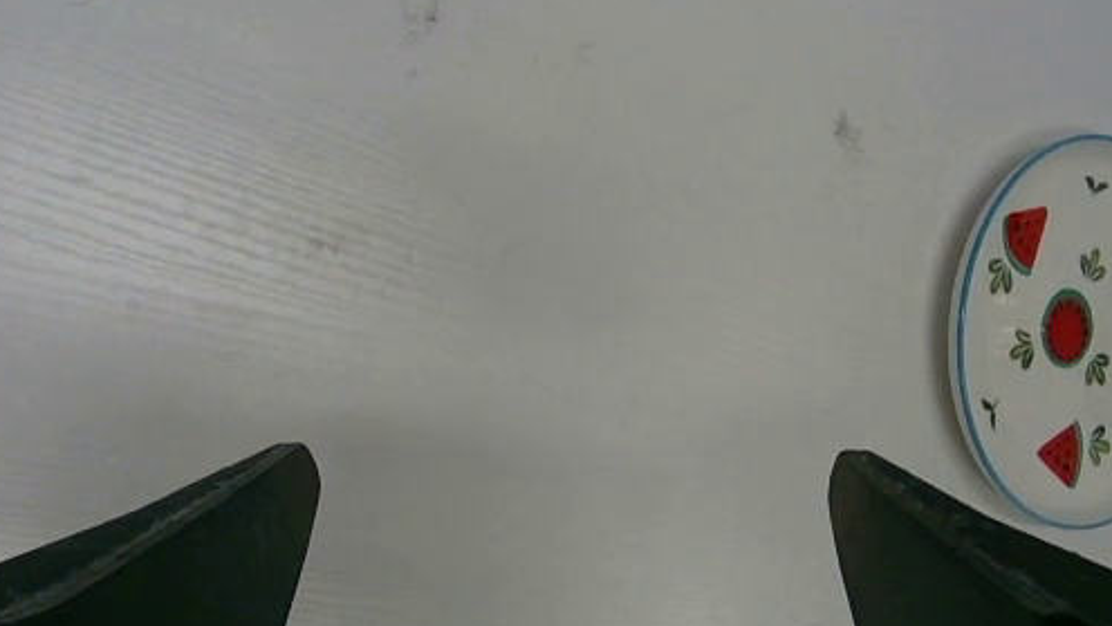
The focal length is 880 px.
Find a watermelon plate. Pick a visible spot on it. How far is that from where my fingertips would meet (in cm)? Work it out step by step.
Where the fingertips would meet: at (573, 463), depth ≈ 14.9 cm
Watermelon plate: at (1081, 330), depth ≈ 46.4 cm
Forward = object depth − fingertip depth = 46.4 − 14.9 = 31.5 cm
Right of the fingertips ≈ 25.9 cm
Down from the fingertips ≈ -3.4 cm
Distance = √(forward² + right² + down²) = √(31.5² + 25.9² + (-3.4)²) = 40.9 cm
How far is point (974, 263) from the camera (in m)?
0.41
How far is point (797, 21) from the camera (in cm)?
37.7
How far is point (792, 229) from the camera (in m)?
0.38
